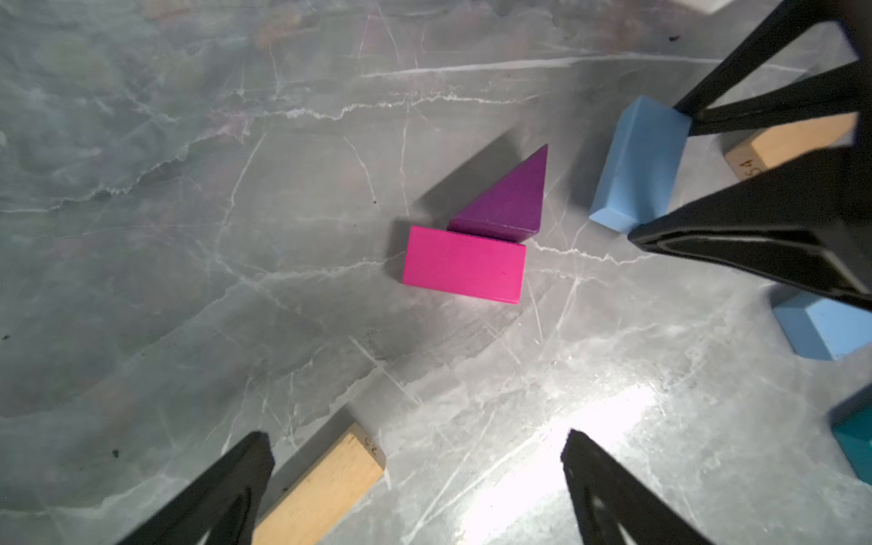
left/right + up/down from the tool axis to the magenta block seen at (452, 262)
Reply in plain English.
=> To face the magenta block seen at (452, 262) head-on, the hand should translate 0.014 meters to the right and 0.024 meters up.
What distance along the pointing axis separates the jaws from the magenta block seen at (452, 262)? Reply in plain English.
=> For the fingertips to be even with the magenta block seen at (452, 262), the arm must advance 0.076 meters.
